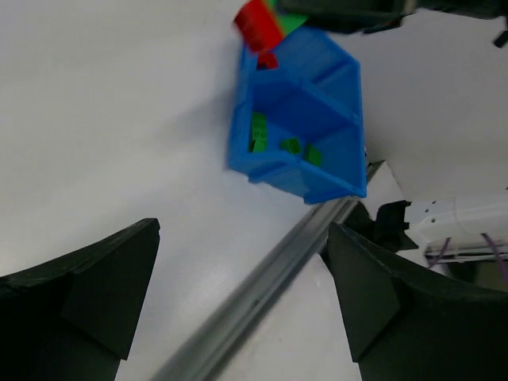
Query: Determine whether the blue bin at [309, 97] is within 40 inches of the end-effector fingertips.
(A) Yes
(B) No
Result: A
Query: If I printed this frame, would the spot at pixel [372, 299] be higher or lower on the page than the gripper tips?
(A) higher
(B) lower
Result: B
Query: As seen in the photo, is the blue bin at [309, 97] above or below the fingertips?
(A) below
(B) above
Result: B
